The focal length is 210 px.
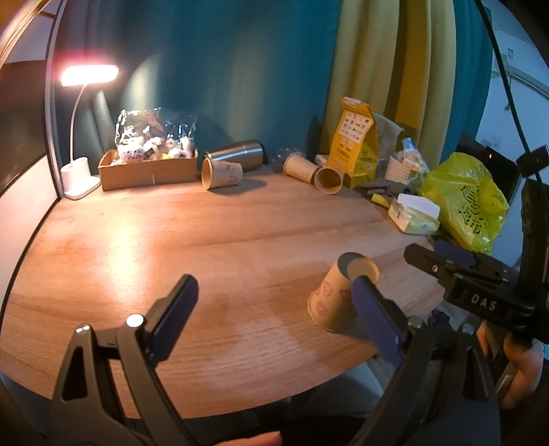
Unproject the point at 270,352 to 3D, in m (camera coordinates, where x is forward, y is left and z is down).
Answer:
(0.201, 0.005, 0.143)

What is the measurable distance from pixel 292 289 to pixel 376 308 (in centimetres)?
20.2

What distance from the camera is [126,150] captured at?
365 mm

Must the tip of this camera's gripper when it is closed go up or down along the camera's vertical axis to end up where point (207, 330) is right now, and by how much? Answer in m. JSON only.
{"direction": "down", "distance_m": 0.088}

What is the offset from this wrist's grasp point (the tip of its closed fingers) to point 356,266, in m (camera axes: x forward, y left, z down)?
(0.086, -0.091, 0.014)

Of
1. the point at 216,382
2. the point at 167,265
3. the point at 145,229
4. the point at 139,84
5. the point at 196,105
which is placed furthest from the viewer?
the point at 196,105

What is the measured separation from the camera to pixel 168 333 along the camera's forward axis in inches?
2.99

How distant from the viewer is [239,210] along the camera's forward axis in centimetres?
41.7

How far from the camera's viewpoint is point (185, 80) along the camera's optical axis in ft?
1.373

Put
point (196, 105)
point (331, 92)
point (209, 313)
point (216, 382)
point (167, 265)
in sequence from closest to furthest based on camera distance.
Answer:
point (216, 382) → point (209, 313) → point (167, 265) → point (196, 105) → point (331, 92)

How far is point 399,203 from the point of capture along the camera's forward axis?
451 mm

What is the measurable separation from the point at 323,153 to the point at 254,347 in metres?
0.708

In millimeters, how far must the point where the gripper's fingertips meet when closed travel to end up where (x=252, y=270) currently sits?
173

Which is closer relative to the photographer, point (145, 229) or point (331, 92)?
point (145, 229)

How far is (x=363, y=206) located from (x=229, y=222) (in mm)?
350

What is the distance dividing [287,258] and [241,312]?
0.123 metres

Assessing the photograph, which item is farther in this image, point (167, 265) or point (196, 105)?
point (196, 105)

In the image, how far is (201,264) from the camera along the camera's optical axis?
0.289 metres

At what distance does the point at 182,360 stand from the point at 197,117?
574 mm

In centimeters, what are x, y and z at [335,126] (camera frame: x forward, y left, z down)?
(67.2, -21.6, -34.3)

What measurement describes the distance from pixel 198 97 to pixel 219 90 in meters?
0.061

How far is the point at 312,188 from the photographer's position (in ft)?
1.845

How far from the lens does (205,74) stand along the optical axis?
1.428 feet

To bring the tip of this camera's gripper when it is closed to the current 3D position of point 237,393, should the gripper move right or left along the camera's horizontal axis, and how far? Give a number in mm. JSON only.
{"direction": "left", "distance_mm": 36}

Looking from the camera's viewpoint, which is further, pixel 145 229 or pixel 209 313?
pixel 145 229

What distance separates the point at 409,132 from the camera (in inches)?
25.12

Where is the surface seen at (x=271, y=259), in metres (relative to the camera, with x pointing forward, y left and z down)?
(0.322, 0.005, 0.057)
